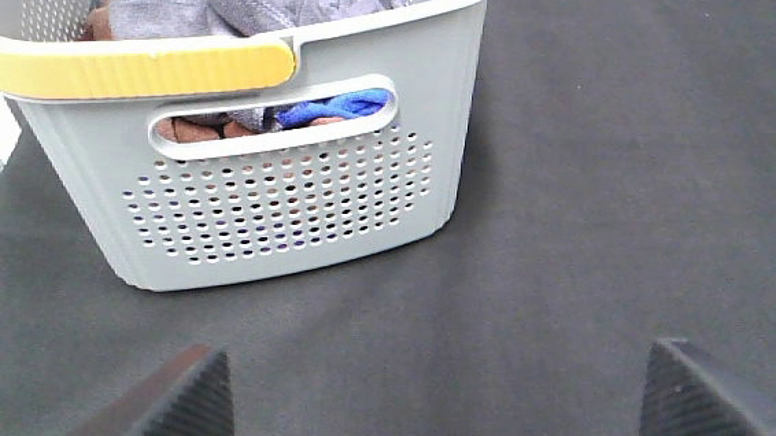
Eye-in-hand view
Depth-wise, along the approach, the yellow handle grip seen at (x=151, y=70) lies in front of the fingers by 19.3 centimeters.
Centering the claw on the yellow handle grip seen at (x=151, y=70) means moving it 11.9 centimeters left and 2.6 centimeters up.
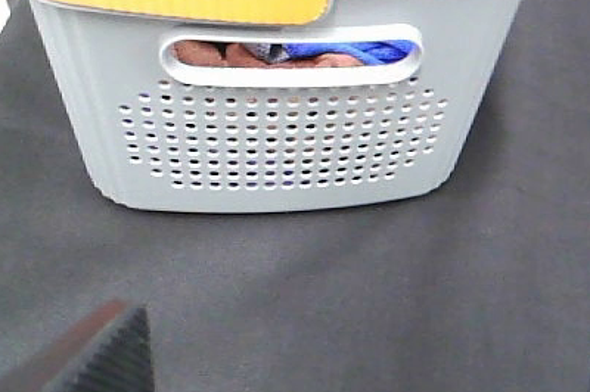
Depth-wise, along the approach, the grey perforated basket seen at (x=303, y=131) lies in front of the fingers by 26.2 centimeters.
